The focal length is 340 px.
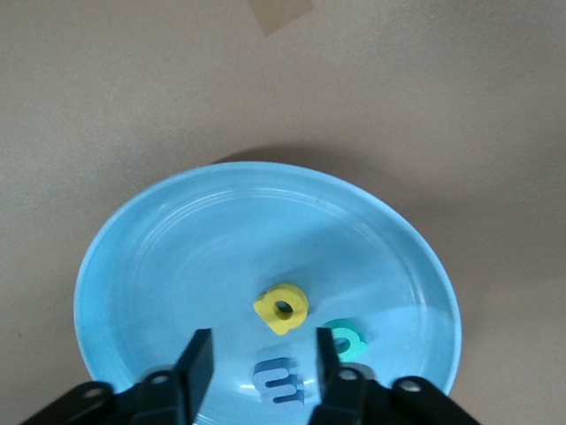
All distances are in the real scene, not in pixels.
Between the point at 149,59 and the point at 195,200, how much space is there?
67mm

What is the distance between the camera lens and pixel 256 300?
0.184m

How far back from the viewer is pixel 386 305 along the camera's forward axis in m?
0.180

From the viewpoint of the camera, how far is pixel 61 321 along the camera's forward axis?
0.695 ft

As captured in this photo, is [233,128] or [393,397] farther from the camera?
[233,128]

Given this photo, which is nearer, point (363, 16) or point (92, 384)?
point (92, 384)

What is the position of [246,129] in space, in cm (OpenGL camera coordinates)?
(-1.9, 4.1, -16.1)

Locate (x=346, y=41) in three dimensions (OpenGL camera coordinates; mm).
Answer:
(26, 75, -145)

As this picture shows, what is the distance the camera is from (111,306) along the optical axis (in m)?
0.182

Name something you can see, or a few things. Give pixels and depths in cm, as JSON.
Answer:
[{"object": "blue plate", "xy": [178, 257], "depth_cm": 18.1}]

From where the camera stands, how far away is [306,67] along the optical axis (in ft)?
0.492

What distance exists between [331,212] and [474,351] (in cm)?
12.0

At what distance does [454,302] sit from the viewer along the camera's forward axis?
157 mm

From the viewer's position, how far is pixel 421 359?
18.0 centimetres

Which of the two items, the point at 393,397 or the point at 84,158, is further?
the point at 84,158

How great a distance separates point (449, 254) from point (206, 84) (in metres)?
0.145

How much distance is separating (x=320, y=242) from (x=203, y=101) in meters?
0.087

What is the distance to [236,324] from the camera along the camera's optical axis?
0.194m
